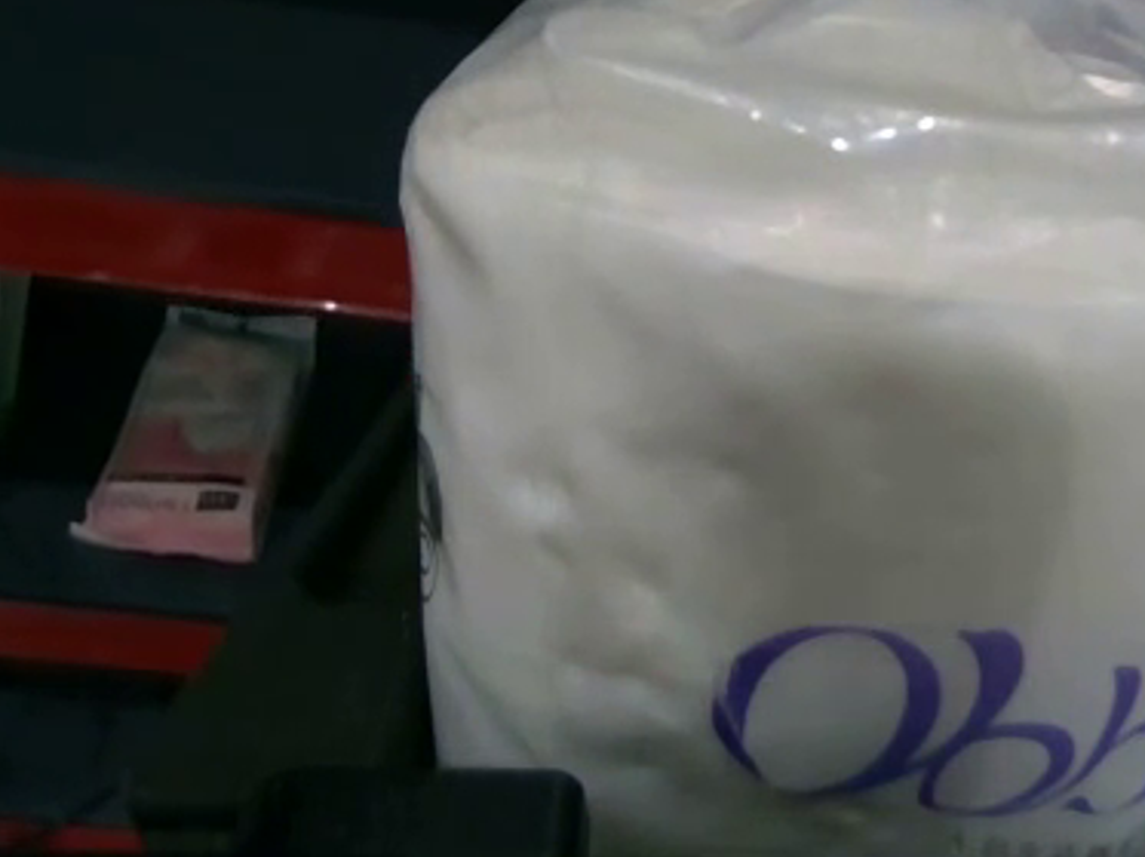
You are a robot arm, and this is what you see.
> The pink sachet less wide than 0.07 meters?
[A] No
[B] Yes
A
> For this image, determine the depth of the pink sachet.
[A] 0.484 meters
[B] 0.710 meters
B
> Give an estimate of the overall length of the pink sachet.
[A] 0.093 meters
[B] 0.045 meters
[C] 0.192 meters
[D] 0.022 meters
C
